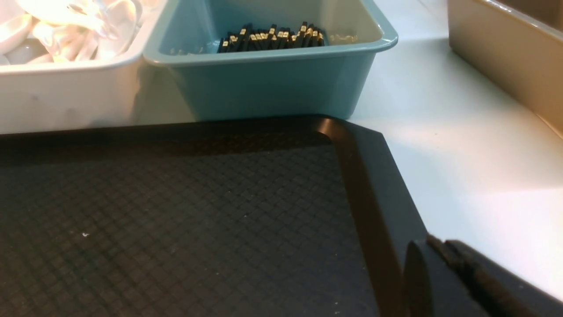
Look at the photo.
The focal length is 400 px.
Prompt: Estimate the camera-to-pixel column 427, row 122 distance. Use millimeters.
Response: Approximately 413 mm.

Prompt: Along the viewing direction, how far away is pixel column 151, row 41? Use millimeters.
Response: About 379 mm from the camera.

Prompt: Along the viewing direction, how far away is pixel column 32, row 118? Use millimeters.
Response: About 382 mm from the camera.

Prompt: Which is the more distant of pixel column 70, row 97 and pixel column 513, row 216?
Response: It's pixel column 70, row 97.

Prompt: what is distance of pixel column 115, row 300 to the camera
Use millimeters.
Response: 252 mm.

